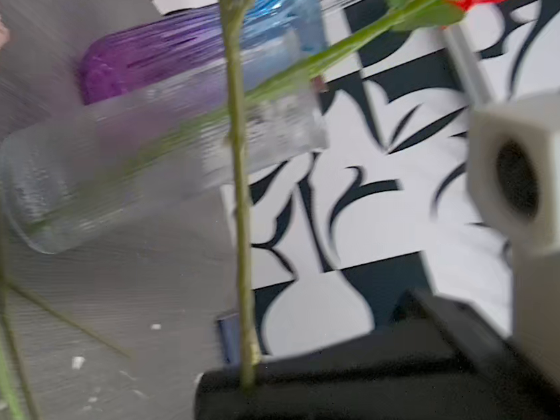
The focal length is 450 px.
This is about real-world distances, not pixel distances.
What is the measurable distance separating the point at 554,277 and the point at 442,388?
3.9 cm

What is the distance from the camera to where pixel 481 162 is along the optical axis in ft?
0.463

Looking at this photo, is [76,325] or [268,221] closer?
[76,325]

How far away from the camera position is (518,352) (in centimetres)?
16.5

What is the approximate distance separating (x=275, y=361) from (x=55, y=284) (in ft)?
0.691

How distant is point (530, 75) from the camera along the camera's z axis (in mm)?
866

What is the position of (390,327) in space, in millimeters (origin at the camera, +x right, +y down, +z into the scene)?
(33, 36, 166)

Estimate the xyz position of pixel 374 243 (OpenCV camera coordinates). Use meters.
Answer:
(0.148, 0.054, 0.855)

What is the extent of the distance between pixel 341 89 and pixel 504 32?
26.2 centimetres

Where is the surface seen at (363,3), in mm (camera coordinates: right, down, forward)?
(146, -372, 936)

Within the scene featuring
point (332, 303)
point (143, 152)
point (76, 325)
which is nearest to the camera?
point (143, 152)

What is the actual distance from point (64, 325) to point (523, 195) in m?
0.272

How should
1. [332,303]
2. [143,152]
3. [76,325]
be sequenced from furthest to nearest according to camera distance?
[332,303], [76,325], [143,152]

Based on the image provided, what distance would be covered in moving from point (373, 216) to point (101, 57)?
58.7 centimetres

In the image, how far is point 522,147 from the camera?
128mm

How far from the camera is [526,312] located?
16.0 cm

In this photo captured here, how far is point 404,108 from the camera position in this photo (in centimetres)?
88.7

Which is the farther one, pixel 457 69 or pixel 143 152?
pixel 457 69

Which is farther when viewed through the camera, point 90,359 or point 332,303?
point 332,303

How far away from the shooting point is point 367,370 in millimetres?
147

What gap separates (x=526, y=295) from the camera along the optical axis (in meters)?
0.157

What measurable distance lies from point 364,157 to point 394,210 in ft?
0.333

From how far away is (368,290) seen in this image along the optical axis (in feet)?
2.768
